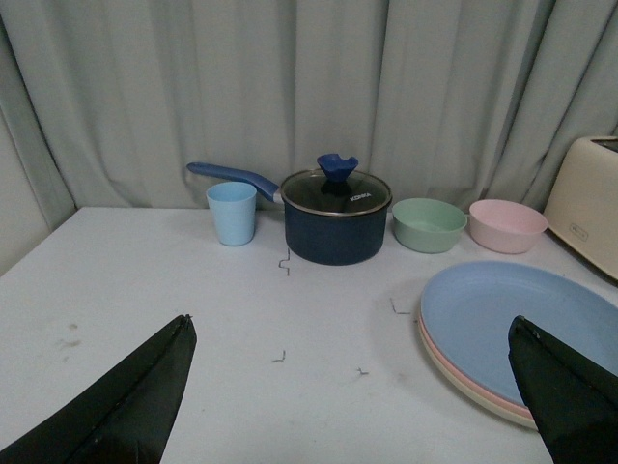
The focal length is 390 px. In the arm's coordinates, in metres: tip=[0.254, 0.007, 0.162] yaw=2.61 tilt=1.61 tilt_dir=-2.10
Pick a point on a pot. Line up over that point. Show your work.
Pot: pixel (336, 219)
Spot straight below the gripper: below the image
Offset right in the image ≈ 0.035 m
Offset up in the image ≈ 0.393 m
Image right, in the arm's axes = (cos(yaw), sin(yaw)) = (cos(2.61), sin(2.61)) = (-0.862, 0.507)
Image up, in the arm's axes = (-sin(yaw), cos(yaw)) = (-0.507, -0.862)
Move = offset right * image right + offset up * image up = 0.035 * (-0.862, 0.507) + 0.393 * (-0.507, -0.862) = (-0.229, -0.321) m
Target = tip + move = (0.254, 0.007) + (-0.229, -0.321) = (0.025, -0.314) m
Distance to move = sqrt((-0.229)^2 + (-0.321)^2) = 0.394 m
Lined up already (within 0.02 m)? 0.394 >= 0.02, so no
